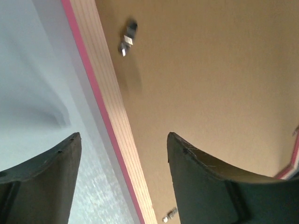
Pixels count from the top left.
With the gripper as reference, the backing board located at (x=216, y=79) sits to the right.
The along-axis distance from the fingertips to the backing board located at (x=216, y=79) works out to 8 centimeters.
